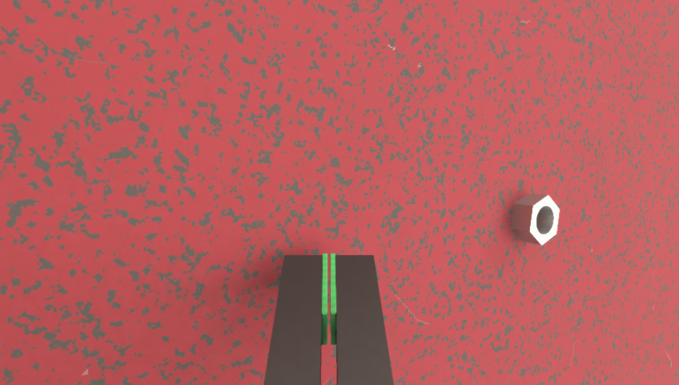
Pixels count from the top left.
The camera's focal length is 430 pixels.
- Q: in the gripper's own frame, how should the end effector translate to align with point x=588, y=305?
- 0.139 m to the right; 0.077 m down
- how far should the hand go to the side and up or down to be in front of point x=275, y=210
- 0.017 m to the left; 0.017 m up
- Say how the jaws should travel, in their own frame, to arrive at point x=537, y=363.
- 0.102 m to the right; 0.089 m down; 0.039 m forward
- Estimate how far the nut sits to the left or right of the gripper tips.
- 0.086 m to the right
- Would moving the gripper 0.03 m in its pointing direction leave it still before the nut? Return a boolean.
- true
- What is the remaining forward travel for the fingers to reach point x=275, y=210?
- approximately 0.007 m
